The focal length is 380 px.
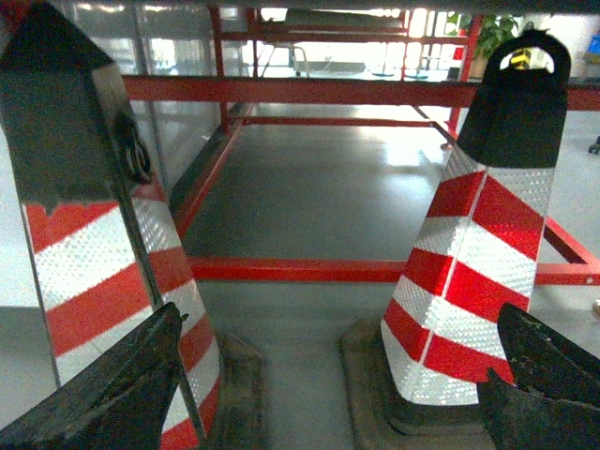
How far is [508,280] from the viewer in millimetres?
541

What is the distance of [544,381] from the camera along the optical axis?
3.23 inches

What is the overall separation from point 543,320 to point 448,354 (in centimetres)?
52.0

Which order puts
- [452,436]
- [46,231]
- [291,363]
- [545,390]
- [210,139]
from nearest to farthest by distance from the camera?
[545,390] → [46,231] → [452,436] → [291,363] → [210,139]

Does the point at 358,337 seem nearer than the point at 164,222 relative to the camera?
No

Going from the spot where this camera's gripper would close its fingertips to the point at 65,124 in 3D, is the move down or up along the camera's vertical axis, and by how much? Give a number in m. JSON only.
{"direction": "up", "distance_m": 0.124}

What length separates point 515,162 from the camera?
47.1cm

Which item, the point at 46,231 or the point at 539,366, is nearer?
the point at 539,366

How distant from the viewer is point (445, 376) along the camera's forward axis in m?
0.610

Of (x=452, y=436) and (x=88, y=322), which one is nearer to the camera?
(x=88, y=322)

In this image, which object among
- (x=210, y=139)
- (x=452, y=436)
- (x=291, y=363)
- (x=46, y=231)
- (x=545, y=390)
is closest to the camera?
(x=545, y=390)

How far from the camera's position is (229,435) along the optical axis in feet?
2.035

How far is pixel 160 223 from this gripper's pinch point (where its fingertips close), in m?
0.420

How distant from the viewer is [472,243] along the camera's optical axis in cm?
51.5

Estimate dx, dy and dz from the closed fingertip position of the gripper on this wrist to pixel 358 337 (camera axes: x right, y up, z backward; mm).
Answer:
(104, -211, -755)

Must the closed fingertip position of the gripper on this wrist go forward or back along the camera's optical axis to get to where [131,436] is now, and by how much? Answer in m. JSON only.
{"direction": "back", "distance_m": 0.027}

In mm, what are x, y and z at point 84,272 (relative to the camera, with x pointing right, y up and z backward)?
(-243, -42, -409)

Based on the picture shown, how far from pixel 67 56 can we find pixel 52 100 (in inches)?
1.65

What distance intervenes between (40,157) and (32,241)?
9.2 cm

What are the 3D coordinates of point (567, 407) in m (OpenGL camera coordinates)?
(0.052, -0.035, -0.076)

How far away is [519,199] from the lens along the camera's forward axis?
491mm

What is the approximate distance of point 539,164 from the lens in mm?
474

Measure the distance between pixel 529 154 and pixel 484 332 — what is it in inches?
10.76

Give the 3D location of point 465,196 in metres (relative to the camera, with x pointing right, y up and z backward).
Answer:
(0.209, 0.050, -0.504)

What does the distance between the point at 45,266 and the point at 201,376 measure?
0.890ft

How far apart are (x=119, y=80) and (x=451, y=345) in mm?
568

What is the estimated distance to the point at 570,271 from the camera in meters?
0.892
